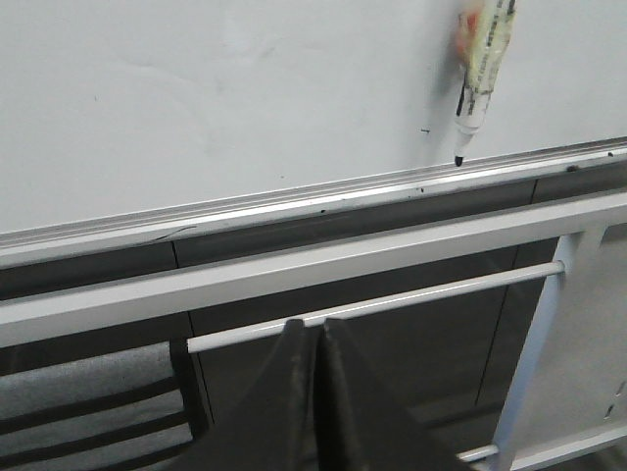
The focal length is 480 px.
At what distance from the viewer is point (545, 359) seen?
1.503 feet

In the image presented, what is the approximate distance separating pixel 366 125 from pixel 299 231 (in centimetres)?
7.8

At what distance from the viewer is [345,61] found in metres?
0.243

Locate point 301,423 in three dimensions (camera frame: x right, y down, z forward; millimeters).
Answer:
(-2, 31, 72)

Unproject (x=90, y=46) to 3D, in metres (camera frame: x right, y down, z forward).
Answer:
(-0.097, -0.073, 0.212)

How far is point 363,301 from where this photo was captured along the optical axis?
1.164 ft

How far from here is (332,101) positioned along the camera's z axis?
0.254 m

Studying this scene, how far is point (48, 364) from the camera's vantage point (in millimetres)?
310

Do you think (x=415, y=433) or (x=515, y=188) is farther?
(x=515, y=188)

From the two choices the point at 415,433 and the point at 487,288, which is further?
the point at 487,288

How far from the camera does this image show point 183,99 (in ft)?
0.766

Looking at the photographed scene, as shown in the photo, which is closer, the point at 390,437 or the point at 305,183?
the point at 390,437

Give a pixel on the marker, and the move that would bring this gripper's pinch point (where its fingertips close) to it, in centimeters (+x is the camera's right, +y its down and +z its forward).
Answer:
(482, 69), offset (8.3, -10.5, 12.2)

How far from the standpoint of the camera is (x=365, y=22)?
9.25 inches

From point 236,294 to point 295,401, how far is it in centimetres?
23.3

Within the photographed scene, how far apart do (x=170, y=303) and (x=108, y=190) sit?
0.082 metres

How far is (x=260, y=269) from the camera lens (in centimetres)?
30.2

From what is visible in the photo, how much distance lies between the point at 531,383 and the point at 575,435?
0.195 m
